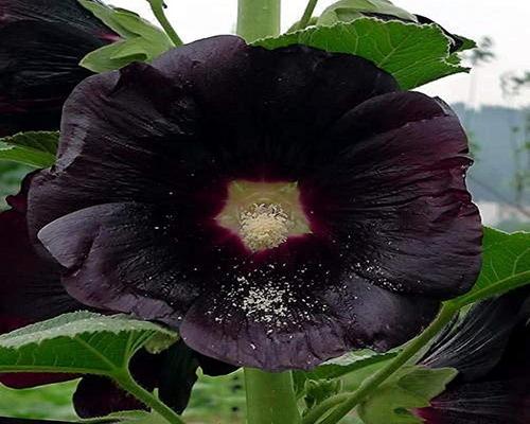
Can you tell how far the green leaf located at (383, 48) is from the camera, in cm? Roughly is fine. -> 40
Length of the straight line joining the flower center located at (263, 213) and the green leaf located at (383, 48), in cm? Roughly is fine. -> 5
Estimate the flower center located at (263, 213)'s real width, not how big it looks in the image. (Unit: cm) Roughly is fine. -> 2
